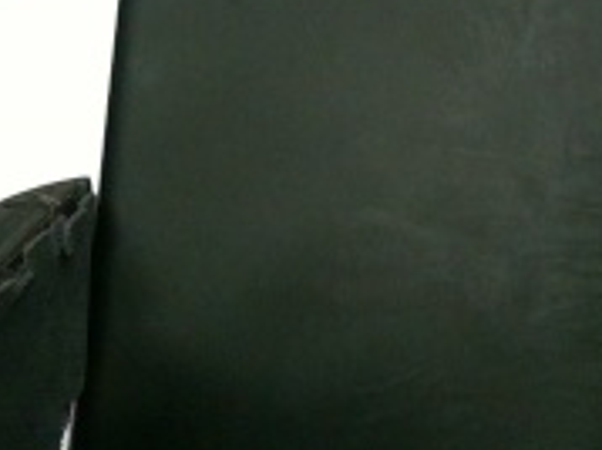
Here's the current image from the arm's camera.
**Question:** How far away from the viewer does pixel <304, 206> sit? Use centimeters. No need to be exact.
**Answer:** 9

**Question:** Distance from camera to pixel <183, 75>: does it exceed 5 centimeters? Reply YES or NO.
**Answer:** YES

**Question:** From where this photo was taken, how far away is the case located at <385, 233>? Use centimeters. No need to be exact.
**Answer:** 8

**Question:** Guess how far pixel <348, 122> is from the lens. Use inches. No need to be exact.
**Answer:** 3

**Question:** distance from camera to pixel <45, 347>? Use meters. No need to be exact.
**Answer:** 0.08

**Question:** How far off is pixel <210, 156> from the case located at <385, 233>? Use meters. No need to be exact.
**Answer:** 0.02

